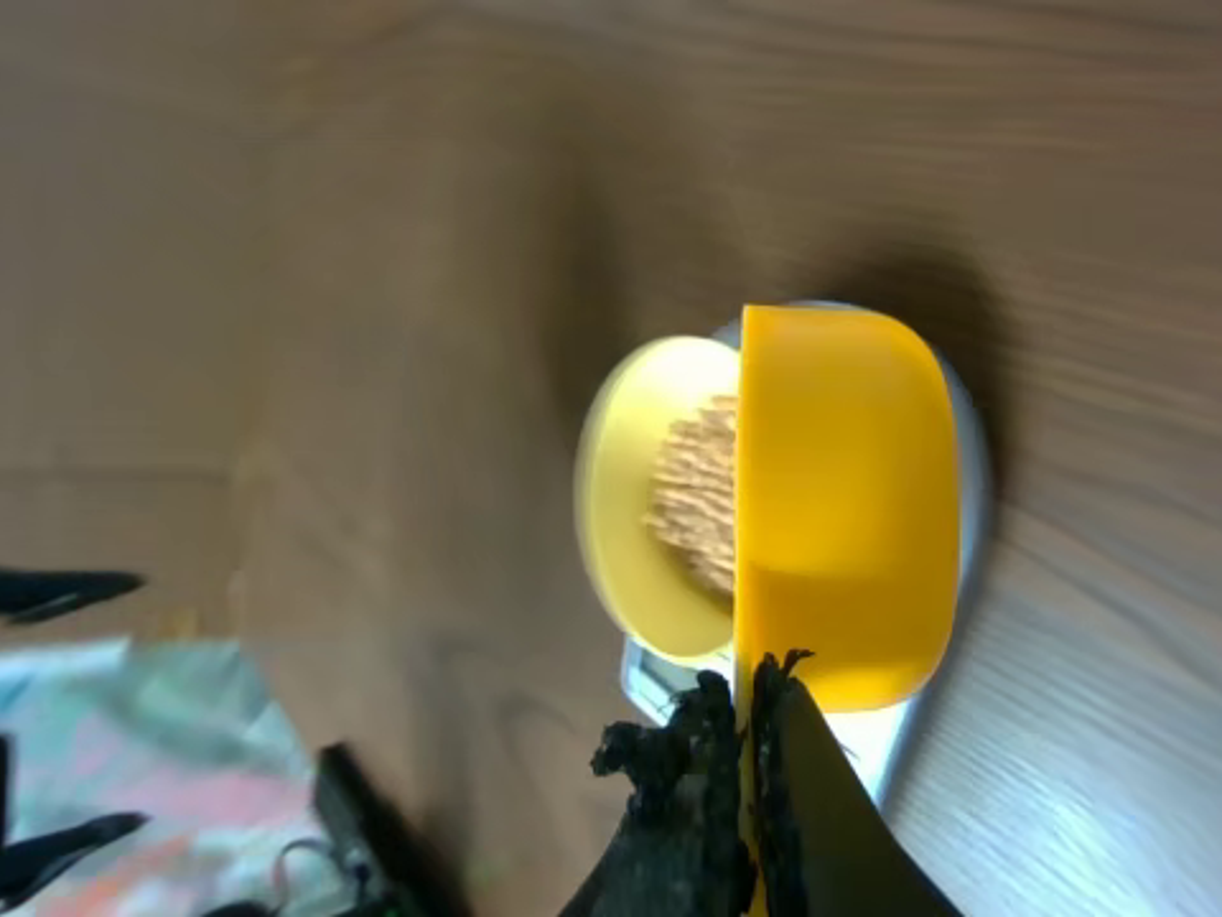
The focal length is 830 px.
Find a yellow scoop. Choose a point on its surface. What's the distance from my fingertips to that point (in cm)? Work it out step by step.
Where the fingertips would meet: pixel (718, 757), depth ≈ 9.5 cm
Yellow scoop: pixel (843, 480), depth ≈ 11.4 cm
Forward = object depth − fingertip depth = 11.4 − 9.5 = 1.9 cm
Right of the fingertips ≈ 1.7 cm
Down from the fingertips ≈ -3.1 cm
Straight-line distance = √(forward² + right² + down²) = √(1.9² + 1.7² + (-3.1)²) = 4.0 cm
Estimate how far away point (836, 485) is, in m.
0.113
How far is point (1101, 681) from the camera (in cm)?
27.6
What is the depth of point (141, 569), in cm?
91.3
